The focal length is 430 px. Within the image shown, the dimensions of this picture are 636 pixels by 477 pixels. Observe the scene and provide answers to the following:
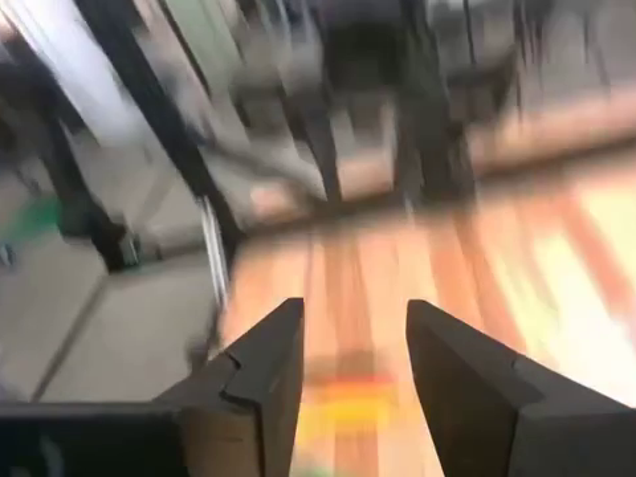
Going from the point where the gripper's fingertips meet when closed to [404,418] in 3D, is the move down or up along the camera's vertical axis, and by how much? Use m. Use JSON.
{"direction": "down", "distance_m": 0.166}

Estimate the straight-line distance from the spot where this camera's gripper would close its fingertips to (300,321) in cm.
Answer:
2.1

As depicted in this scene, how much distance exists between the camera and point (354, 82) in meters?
0.279

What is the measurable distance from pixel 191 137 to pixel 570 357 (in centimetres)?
54.1

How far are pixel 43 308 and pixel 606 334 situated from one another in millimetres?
2594

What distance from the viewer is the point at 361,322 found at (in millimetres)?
555

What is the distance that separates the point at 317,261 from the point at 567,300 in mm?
342

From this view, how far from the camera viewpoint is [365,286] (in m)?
0.600

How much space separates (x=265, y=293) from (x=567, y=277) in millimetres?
404

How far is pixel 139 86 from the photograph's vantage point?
0.562 meters

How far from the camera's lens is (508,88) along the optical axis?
276mm

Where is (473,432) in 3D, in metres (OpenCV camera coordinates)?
(0.026, 0.032, 0.071)

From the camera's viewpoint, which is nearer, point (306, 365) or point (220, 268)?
point (306, 365)

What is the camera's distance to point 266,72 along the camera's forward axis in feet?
0.909

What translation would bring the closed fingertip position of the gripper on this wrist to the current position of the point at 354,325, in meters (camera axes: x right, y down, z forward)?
(0.037, 0.092, 0.446)

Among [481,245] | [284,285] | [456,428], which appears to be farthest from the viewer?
[284,285]

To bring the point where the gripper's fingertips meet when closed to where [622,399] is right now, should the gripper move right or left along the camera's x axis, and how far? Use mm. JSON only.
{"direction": "right", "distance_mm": 265}

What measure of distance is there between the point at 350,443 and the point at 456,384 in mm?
409

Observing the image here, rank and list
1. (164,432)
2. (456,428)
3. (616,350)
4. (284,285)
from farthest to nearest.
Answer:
(284,285), (616,350), (456,428), (164,432)

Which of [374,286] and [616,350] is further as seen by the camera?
[374,286]

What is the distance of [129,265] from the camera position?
80.2 cm

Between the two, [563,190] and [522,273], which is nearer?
[522,273]

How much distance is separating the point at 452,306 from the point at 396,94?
1.057 feet

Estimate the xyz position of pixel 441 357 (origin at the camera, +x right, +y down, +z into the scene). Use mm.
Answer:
(24, 23, 83)

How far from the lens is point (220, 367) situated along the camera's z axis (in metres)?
0.069

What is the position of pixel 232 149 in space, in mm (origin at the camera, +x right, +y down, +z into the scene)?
(-128, -134, 646)

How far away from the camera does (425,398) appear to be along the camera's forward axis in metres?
0.092
